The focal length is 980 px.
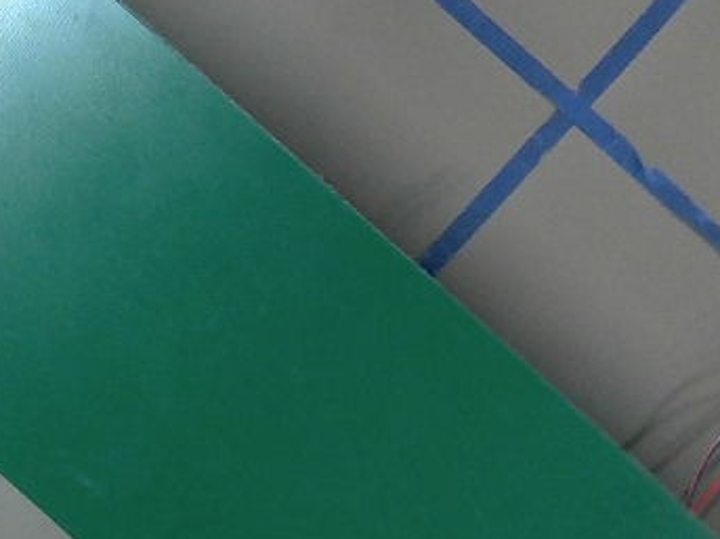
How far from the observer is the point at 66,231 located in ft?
1.077

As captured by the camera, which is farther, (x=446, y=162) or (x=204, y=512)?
(x=446, y=162)

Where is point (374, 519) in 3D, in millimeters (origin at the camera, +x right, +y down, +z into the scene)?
(5, 86, 332)

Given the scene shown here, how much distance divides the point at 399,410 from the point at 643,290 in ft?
0.451

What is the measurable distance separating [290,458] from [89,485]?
0.227 ft

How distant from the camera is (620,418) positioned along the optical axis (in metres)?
0.412

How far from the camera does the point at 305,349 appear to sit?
13.08 inches

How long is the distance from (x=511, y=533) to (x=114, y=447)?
0.139 meters

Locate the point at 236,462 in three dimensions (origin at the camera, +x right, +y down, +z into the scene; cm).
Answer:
(-4.2, 6.6, 32.9)

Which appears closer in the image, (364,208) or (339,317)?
(339,317)

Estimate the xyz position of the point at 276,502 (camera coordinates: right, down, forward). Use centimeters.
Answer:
(-2.9, 8.0, 32.9)

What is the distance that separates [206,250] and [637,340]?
19.0 centimetres

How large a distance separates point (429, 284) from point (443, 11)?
13.7cm

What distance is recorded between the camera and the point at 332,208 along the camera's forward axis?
334 millimetres

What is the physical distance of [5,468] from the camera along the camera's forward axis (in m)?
0.322

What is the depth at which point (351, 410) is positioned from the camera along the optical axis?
0.332m

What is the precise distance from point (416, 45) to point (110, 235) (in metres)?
0.158

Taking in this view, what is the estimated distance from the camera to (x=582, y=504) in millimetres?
336

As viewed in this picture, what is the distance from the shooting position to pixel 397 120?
1.346 feet

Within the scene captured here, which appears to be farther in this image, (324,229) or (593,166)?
(593,166)

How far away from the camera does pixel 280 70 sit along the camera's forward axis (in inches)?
16.06
